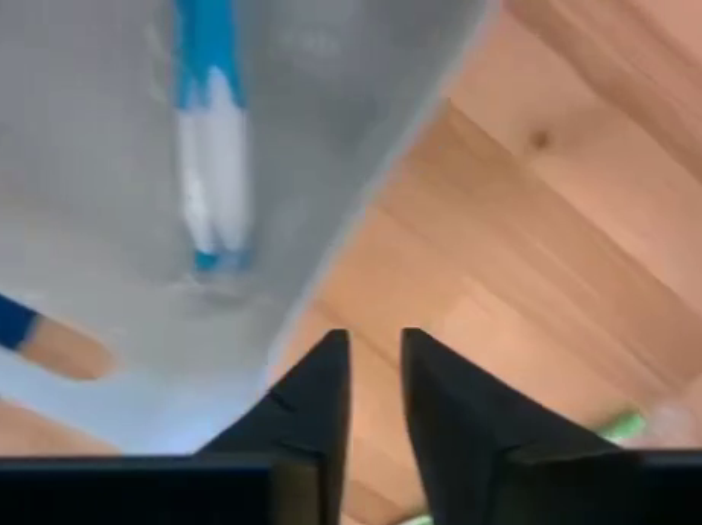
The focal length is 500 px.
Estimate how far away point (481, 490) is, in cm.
6.3
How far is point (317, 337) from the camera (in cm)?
20.4
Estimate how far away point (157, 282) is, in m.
0.196
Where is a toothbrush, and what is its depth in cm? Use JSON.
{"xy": [210, 101], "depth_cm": 16.7}
